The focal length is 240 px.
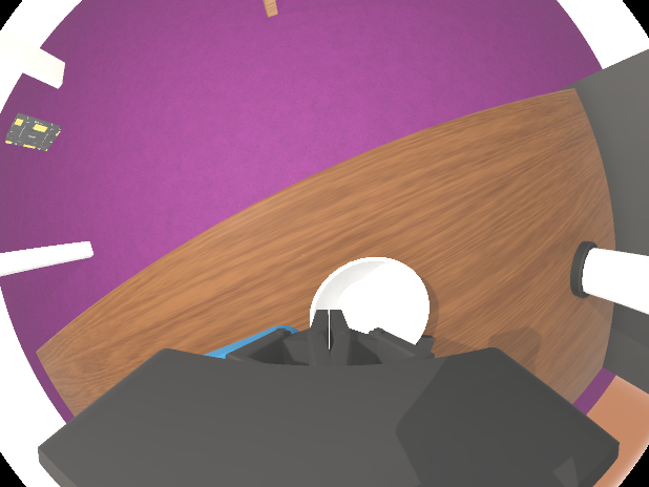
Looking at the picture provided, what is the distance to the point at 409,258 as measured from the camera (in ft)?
0.689

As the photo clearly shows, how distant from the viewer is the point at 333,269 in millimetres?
209

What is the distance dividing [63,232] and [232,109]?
1553mm

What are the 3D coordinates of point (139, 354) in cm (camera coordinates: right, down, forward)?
(-23.1, 13.9, 21.3)

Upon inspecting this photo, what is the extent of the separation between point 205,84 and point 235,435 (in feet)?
4.589

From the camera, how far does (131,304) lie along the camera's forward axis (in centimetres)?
20.7

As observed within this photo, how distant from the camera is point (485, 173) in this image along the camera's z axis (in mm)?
205

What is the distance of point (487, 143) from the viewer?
20.1cm

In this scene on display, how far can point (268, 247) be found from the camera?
0.206 metres

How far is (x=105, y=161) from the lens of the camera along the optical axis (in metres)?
0.960

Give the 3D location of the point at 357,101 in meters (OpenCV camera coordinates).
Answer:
(0.157, -0.670, 0.986)

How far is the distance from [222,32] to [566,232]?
1.684 m

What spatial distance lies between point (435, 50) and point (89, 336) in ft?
5.754

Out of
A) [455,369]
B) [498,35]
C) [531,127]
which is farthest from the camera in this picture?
[498,35]

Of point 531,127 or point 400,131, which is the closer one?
point 531,127

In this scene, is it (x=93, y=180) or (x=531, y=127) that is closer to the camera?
(x=531, y=127)

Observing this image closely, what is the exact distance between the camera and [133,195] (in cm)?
99.1

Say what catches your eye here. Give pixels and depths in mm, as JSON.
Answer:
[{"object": "bowl", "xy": [376, 297], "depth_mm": 208}]
